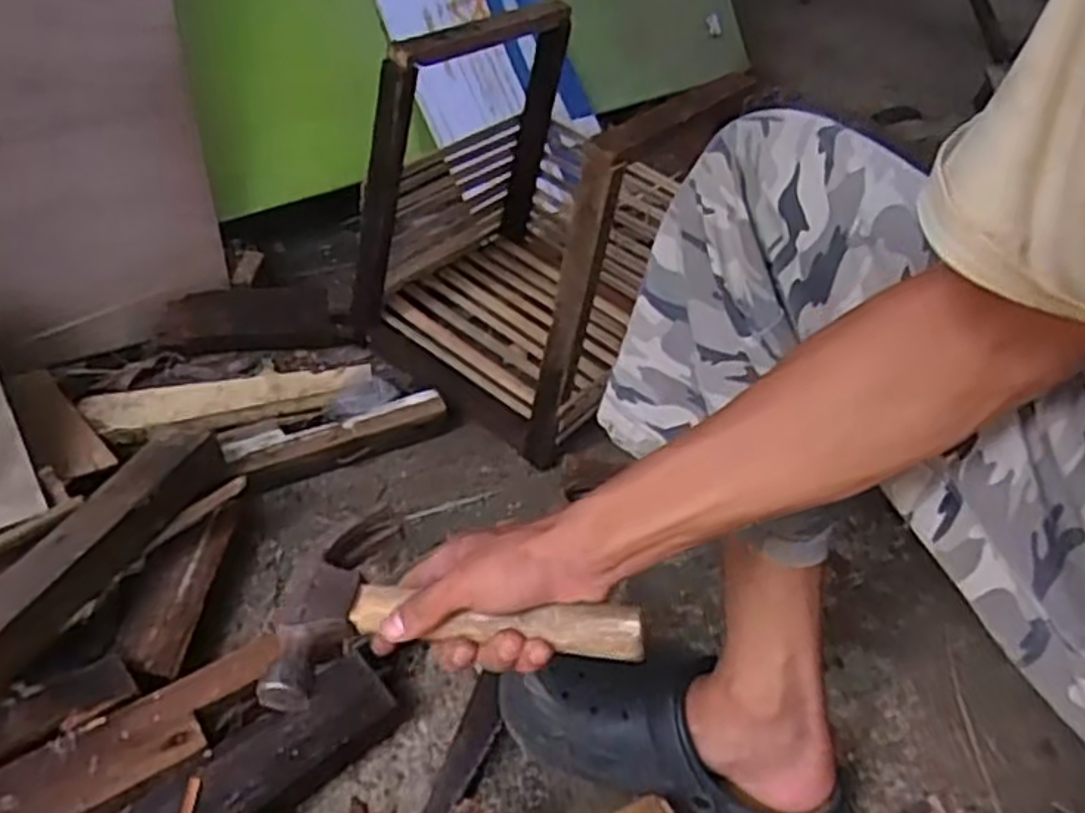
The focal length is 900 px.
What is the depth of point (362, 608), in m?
0.514
